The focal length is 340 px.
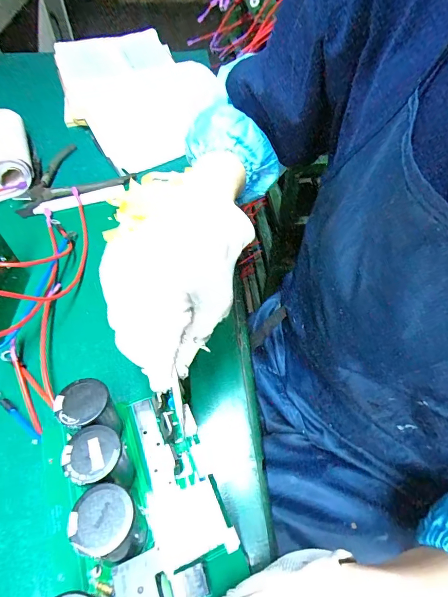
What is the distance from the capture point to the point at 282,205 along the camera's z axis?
60.0 cm

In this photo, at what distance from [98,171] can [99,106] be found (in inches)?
8.54

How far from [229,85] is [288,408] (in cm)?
33.3

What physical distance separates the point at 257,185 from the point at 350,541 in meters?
0.334

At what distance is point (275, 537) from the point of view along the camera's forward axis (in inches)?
11.62

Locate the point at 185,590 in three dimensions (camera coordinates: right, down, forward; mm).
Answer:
(-21, 162, 191)

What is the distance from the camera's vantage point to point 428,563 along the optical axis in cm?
20.0

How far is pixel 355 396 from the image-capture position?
1.034 ft

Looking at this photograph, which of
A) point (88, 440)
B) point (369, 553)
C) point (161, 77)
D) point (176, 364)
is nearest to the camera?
point (88, 440)

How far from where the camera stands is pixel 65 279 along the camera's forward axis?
384 millimetres

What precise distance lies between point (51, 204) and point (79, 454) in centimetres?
34.9

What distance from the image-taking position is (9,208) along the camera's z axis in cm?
44.8

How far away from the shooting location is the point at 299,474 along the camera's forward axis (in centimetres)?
33.7

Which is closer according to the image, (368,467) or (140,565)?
(140,565)

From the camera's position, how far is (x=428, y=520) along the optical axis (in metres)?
0.234

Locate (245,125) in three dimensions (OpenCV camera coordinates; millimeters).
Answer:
(20, -156, 312)

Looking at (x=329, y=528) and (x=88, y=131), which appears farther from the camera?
(x=88, y=131)

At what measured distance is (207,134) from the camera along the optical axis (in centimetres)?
31.5

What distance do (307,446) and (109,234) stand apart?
1.088ft

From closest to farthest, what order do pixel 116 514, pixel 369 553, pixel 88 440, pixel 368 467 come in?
pixel 116 514, pixel 88 440, pixel 369 553, pixel 368 467

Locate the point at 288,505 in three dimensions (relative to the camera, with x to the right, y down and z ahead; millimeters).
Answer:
(57, 184, 306)

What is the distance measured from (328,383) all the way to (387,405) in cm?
6.3
